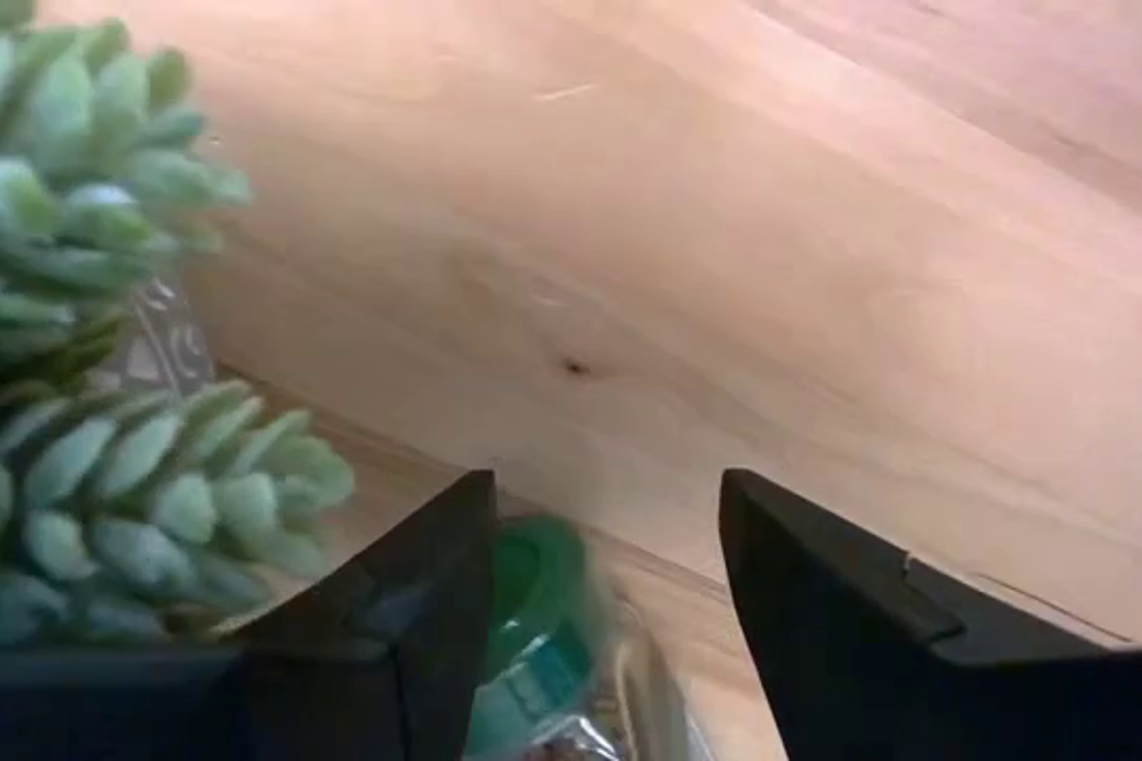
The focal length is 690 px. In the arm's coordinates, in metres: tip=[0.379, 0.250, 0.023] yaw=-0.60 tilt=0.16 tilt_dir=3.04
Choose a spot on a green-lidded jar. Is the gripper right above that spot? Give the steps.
Green-lidded jar: pixel (533, 618)
Spot straight below the gripper: (625, 423)
Error right in the image ≈ -0.013 m
Error up in the image ≈ -0.018 m
Image right, in the arm's axes = (cos(yaw), sin(yaw)) = (cos(-0.60), sin(-0.60)) = (0.825, -0.565)
Image up, in the arm's axes = (-sin(yaw), cos(yaw)) = (0.565, 0.825)
Move = error right · image right + error up · image up = -0.013 · (0.825, -0.565) + (-0.018) · (0.565, 0.825) = (-0.021, -0.008) m
Target = tip + move = (0.379, 0.250) + (-0.021, -0.008) = (0.358, 0.242) m
Length of the move = √((-0.021)² + (-0.008)²) = 0.022 m
Lined up (within 0.02 m)? 0.022 ≥ 0.02, so no
